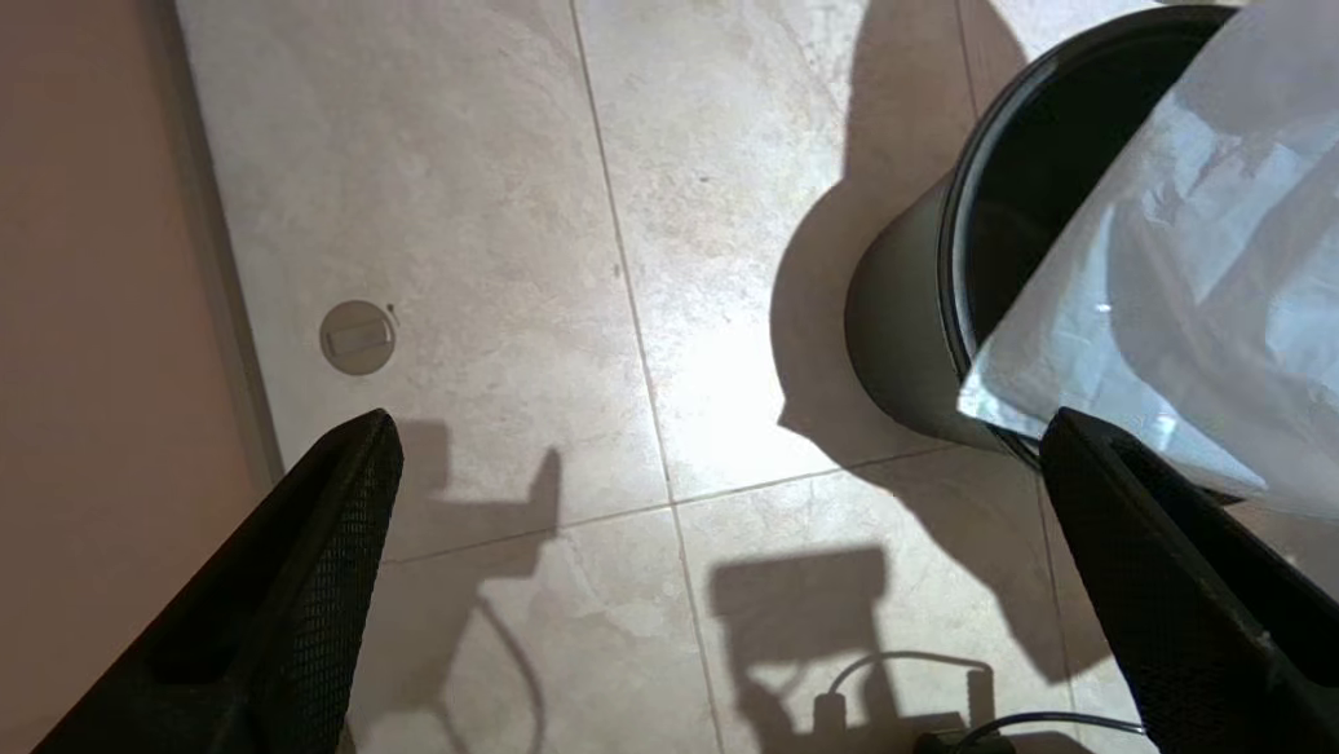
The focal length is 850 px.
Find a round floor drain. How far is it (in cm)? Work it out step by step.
Pixel: (361, 338)
Endpoints: (358, 300), (358, 374)
Size in pixels = 374 − 300 = 74 px
Actual size ≈ 5.8 cm
Distance = focal length × actual size / size in pixels = 850 × 5.8 / 74 = 66.6 cm
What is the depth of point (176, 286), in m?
0.569
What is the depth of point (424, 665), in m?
0.700
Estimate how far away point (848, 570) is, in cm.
71.1
